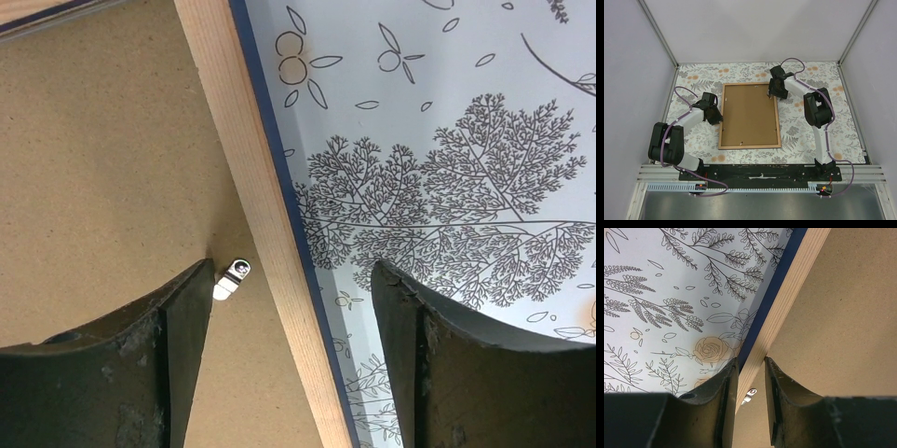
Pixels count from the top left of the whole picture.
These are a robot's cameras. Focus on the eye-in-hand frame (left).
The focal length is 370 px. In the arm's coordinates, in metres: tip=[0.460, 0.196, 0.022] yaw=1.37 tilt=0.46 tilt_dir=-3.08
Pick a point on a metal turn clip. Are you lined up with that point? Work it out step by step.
Metal turn clip: pixel (231, 279)
Going straight down, the gripper lands at: (291, 268)
Offset right in the image ≈ -0.025 m
Offset up in the image ≈ -0.006 m
Image right, in the arm's axes = (cos(yaw), sin(yaw)) = (cos(1.37), sin(1.37)) = (0.199, 0.980)
Image up, in the arm's axes = (-sin(yaw), cos(yaw)) = (-0.980, 0.199)
Move = offset right × image right + offset up × image up = -0.025 × (0.199, 0.980) + (-0.006) × (-0.980, 0.199) = (0.001, -0.026) m
Goal = tip + move = (0.460, 0.196) + (0.001, -0.026) = (0.461, 0.170) m
Distance to move = √(0.001² + (-0.026)²) = 0.026 m
Lined up (within 0.02 m)? 0.026 ≥ 0.02, so no
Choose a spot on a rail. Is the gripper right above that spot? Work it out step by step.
Rail: pixel (238, 121)
Going straight down, the gripper lands at: (291, 268)
Offset right in the image ≈ -0.014 m
Offset up in the image ≈ 0.060 m
Image right, in the arm's axes = (cos(yaw), sin(yaw)) = (cos(1.37), sin(1.37)) = (0.199, 0.980)
Image up, in the arm's axes = (-sin(yaw), cos(yaw)) = (-0.980, 0.199)
Move = offset right × image right + offset up × image up = -0.014 × (0.199, 0.980) + 0.060 × (-0.980, 0.199) = (-0.062, -0.002) m
Goal = tip + move = (0.460, 0.196) + (-0.062, -0.002) = (0.398, 0.194) m
Distance to move = √((-0.062)² + (-0.002)²) = 0.062 m
Lined up (within 0.02 m)? 0.062 ≥ 0.02, so no
